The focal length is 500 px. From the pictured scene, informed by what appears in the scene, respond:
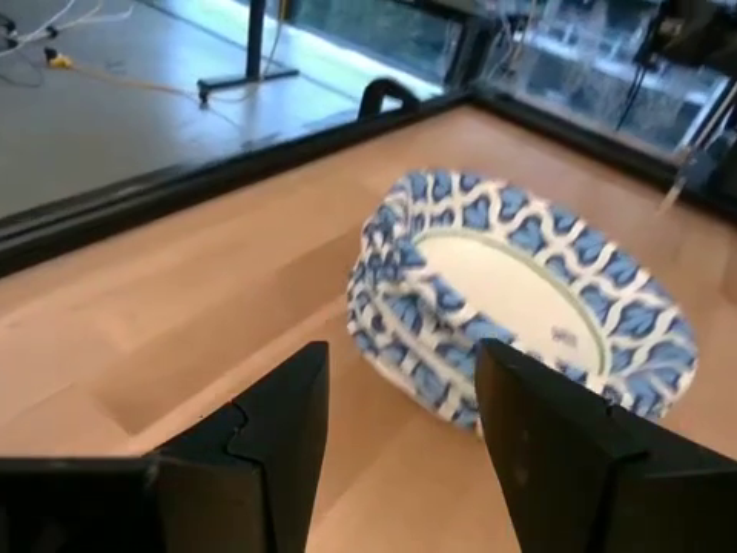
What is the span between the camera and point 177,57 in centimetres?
330.1

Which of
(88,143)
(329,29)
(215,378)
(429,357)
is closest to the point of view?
(429,357)

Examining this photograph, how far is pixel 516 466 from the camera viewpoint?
81 millimetres

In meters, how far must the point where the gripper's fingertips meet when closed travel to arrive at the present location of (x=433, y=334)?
0.114

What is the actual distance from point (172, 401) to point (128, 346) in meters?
0.047

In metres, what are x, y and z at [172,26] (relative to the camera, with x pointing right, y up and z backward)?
(-1.520, 1.933, -3.803)

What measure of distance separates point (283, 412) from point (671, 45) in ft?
1.766

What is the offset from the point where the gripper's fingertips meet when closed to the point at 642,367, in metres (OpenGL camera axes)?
(0.127, -0.024, -0.135)

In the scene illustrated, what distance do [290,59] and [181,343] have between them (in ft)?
11.912

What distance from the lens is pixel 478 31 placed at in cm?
195.8

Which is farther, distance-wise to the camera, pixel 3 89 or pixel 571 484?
pixel 3 89

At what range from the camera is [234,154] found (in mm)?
449

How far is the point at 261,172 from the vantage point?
45.2 cm

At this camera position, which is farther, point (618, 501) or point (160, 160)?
point (160, 160)

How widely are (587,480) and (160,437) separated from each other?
0.748ft

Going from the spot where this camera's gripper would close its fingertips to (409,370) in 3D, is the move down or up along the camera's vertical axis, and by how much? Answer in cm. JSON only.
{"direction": "down", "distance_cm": 2.5}

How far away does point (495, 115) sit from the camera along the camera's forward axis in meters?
0.740

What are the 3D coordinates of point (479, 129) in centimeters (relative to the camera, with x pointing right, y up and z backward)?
(15.0, 19.8, -68.0)

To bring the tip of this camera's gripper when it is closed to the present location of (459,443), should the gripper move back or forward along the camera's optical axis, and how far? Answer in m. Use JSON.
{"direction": "forward", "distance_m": 0.168}

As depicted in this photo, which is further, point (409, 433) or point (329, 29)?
point (329, 29)

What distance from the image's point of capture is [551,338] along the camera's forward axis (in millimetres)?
286

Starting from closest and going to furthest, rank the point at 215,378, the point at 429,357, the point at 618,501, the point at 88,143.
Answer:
the point at 618,501 → the point at 429,357 → the point at 215,378 → the point at 88,143

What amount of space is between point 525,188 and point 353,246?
0.259 m

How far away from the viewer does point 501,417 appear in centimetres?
8.7

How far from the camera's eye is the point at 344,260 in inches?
15.22

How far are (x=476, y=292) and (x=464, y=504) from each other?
117 mm

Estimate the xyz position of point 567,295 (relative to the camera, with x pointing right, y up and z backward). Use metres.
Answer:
(0.126, -0.012, -0.319)
